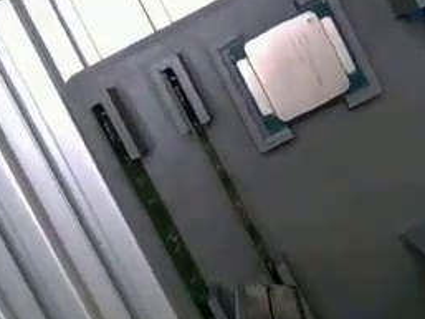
1. Quick one: depth of the CPU at (x=296, y=65), in inches?
roughly 11.8 inches
2. What is the depth value of the surface at (x=298, y=253), in inches?
roughly 12.8 inches
3. Along the viewing direction, how far away is the surface at (x=187, y=220), in inches?
roughly 12.7 inches
4. Say the depth of the ram at (x=220, y=187). In inches, please.
roughly 12.6 inches
5. Please report the distance between the lens and the surface at (x=194, y=258). In inches, please.
roughly 12.8 inches
6. What's the straight distance from the surface at (x=267, y=234) over to the surface at (x=234, y=267), in inches?
roughly 0.9 inches
